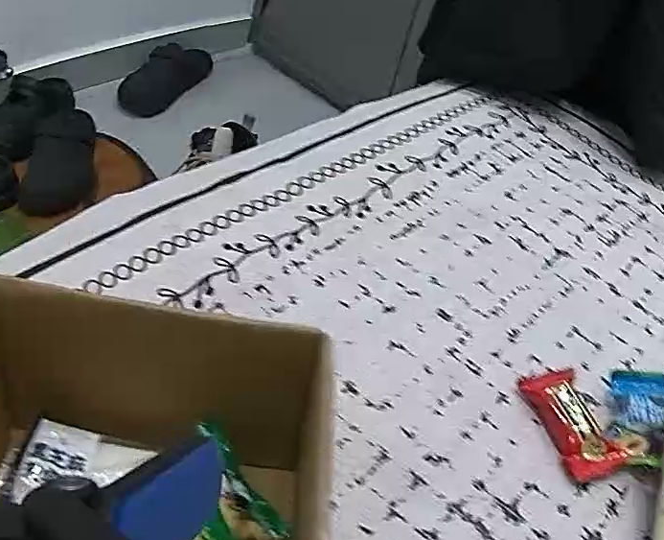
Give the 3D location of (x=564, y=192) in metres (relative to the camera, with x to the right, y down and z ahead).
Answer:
(0.178, -0.060, 0.527)

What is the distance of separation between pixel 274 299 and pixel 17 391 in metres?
0.160

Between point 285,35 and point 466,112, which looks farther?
point 285,35

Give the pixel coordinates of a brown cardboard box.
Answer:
(117, 347)

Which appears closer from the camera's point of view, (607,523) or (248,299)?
(607,523)

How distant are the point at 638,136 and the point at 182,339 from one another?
0.452 metres

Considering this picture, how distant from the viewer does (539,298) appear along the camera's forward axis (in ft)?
1.435

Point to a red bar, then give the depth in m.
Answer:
[574,426], 0.351 m

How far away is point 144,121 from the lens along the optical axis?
4.403 feet

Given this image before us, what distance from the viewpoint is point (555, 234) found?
48.6cm

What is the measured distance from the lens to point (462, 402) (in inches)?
14.53

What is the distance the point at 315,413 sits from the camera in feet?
0.826

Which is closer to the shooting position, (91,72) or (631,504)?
(631,504)

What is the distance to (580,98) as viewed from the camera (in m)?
0.620

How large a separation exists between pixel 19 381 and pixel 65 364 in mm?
29

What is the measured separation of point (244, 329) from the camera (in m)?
0.266

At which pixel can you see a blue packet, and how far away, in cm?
[641,400], 35.8 cm

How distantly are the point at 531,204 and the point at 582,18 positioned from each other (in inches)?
6.99

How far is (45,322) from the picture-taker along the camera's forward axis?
270mm

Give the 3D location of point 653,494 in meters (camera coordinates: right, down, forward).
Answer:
(0.167, 0.121, 0.337)
